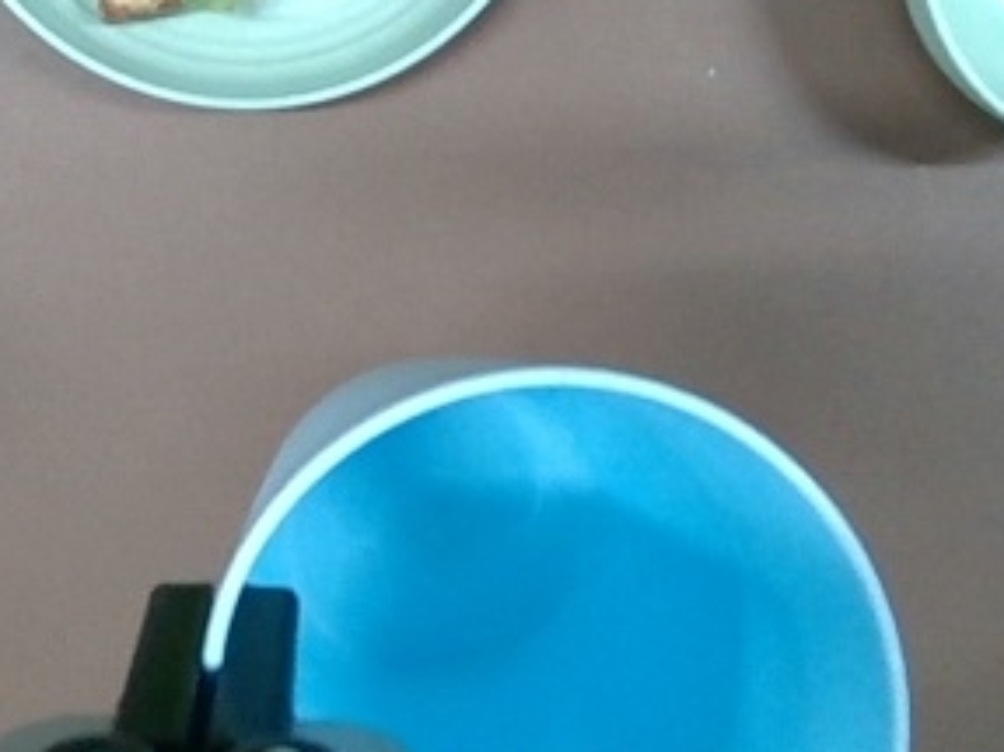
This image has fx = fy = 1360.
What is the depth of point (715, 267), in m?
0.45
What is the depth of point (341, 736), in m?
0.13
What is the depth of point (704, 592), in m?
0.18
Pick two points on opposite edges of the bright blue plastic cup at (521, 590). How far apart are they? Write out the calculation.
Actual size ≈ 7.5 cm
Endpoints: (254, 508), (906, 709)
Apparent size = √((906 − 254)² + (709 − 508)²) = 682 px
